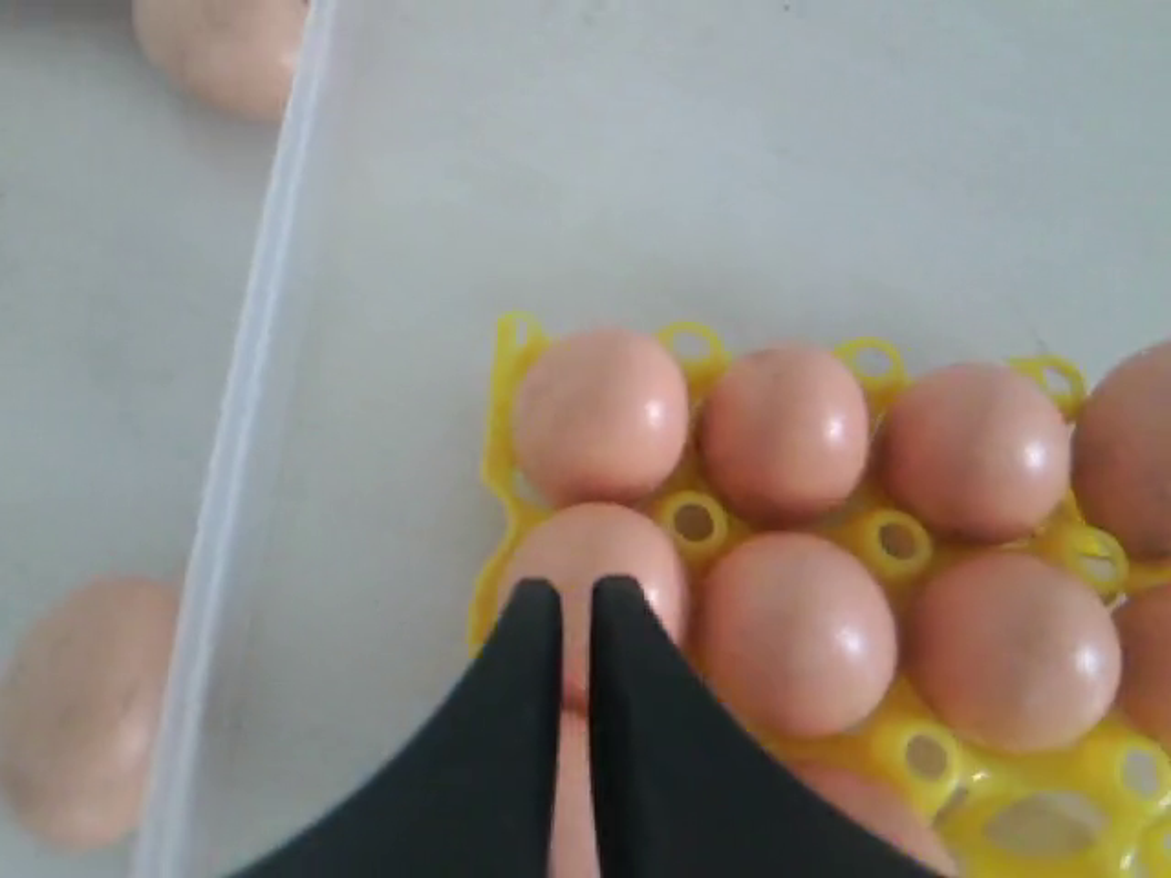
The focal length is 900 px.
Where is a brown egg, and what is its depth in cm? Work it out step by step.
Pixel: (1014, 657)
Endpoints: (970, 737), (1055, 567)
Size in pixels = √((1055 - 970)² + (737 - 567)²) = 190 px
True size ≈ 4.0 cm
Depth = focal length × true size / size in pixels = 900 × 4.0 / 190 = 18.9 cm
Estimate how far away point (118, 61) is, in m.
0.295
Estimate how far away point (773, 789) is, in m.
0.073
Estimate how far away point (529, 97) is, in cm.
31.0
